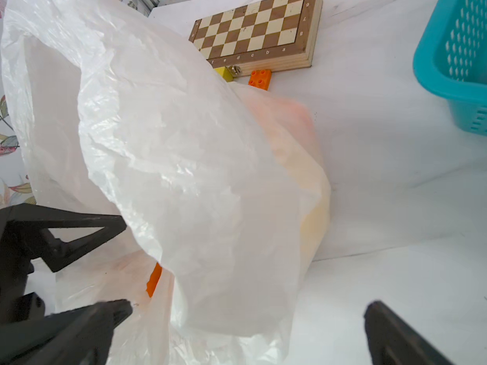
The gripper stays where it is. In which sideways direction in the picture should the chessboard at pixel x=261, y=35 be moved to line up with it? Left
so is the orange block at pixel x=259, y=76 more than 80 cm from the fingertips in a straight line or what? Reply YES or NO. NO
What's the vertical direction in the image for the gripper to approach the chessboard at pixel x=261, y=35? Up
